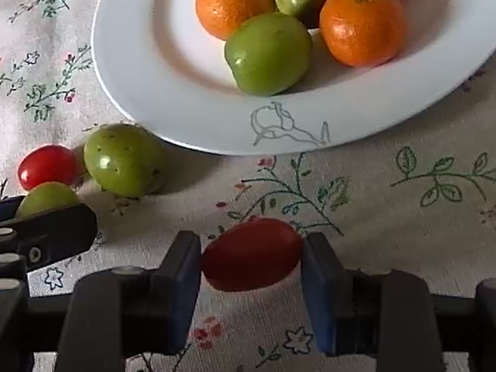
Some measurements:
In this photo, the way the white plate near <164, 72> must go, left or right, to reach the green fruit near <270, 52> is right.
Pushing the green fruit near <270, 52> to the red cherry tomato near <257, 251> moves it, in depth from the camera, closer
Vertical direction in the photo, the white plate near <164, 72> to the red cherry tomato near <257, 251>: down.
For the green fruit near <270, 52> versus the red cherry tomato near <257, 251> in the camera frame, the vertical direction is up.
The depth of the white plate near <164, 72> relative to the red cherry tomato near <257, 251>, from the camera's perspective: farther.
